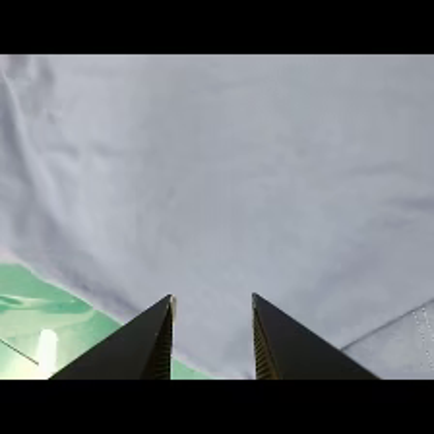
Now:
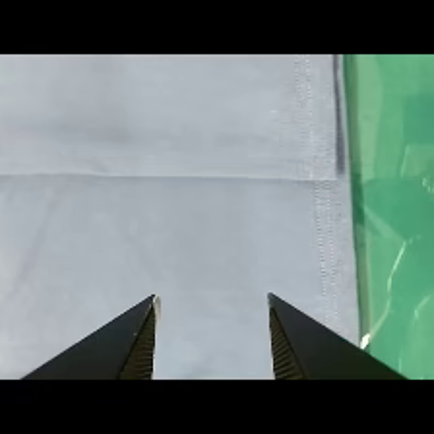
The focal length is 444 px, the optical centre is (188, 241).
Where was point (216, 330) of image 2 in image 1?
[338, 311]
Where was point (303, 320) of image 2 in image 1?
on the gripper
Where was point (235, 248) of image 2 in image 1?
[391, 238]
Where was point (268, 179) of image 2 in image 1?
out of view
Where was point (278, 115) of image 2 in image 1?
out of view
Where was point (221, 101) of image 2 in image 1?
out of view
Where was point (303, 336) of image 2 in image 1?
on the gripper
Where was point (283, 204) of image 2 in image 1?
out of view
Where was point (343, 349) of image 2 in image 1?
on the gripper
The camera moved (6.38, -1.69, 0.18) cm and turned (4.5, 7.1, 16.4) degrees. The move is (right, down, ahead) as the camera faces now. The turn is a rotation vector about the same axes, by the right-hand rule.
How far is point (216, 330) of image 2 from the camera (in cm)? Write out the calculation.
In image 1: (338, 311)
Lens distortion: small
Corrected for the turn = (338, 311) rotated by (-4.5, -7.1, -16.4) degrees = (299, 307)
Parallax in x = 299 - 216 = 83 px
Pixels from centre = 299 - 188 = 111 px
Depth = (focal length · move right - pixels from centre · move ahead) / parallax = (444 · 6.38 - 111 · 0.18) / 83 = (2832.72 - 19.98) / 83 = 2812.74 / 83 = 33.9 cm
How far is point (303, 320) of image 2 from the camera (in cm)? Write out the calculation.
In image 1: it moves with the camera, so can't triangulate
Depth by eye ≈ 14.3 cm
